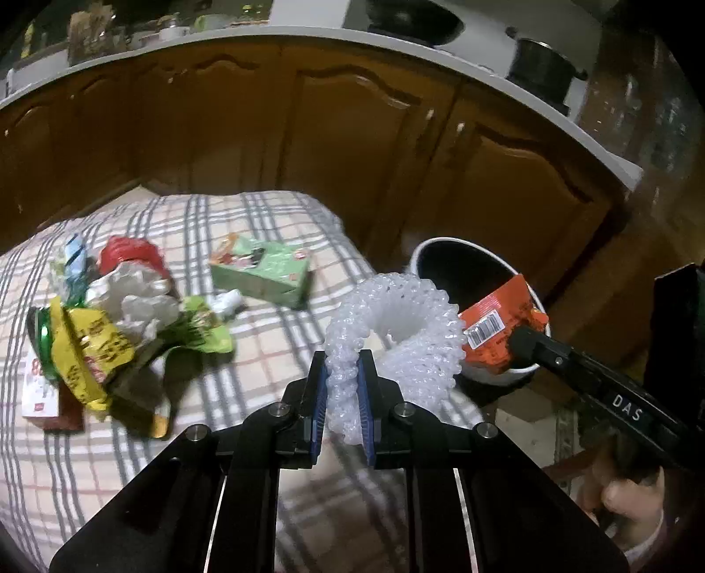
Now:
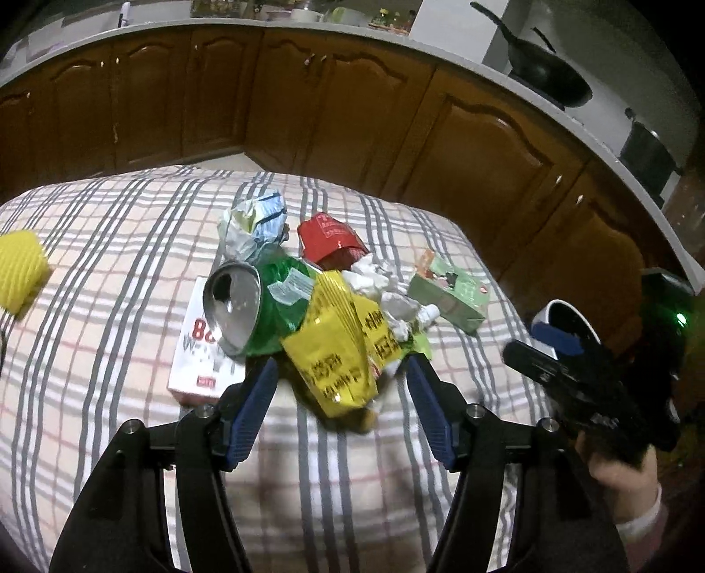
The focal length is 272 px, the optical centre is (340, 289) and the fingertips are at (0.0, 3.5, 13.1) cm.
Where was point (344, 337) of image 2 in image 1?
[71, 349]
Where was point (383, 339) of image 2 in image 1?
[105, 344]
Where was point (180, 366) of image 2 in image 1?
[26, 398]
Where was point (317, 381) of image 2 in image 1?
[75, 392]
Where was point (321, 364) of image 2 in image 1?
[70, 376]
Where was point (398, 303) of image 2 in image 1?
[135, 305]
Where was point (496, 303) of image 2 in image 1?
[336, 265]
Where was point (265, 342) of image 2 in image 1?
[50, 368]
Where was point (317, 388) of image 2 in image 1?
[78, 398]
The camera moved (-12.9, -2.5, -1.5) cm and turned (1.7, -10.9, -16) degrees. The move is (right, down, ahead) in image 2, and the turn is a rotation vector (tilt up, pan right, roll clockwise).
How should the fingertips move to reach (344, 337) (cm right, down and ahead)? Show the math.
In image 1: (71, 349)
Lens distortion: too large to triangulate
Depth ≈ 12.6 cm
Right of the camera = (x − centre x) × depth / focal length = (344 − 340) × 12.6 / 272 = 0.2 cm
Down from the camera = (y − centre y) × depth / focal length = (337 − 289) × 12.6 / 272 = 2.2 cm
Offset = (right, down, depth) − fingertips = (0.2, 2.2, 12.6) − (0.0, 3.5, 13.1) = (0.2, -1.3, -0.5) cm
Between the fingers? maybe
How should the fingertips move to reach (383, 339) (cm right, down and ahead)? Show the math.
In image 1: (105, 344)
Lens distortion: too large to triangulate
Depth ≈ 13.7 cm
Right of the camera = (x − centre x) × depth / focal length = (383 − 340) × 13.7 / 272 = 2.2 cm
Down from the camera = (y − centre y) × depth / focal length = (339 − 289) × 13.7 / 272 = 2.5 cm
Offset = (right, down, depth) − fingertips = (2.2, 2.5, 13.7) − (0.0, 3.5, 13.1) = (2.2, -1.0, 0.6) cm
Between the fingers? maybe
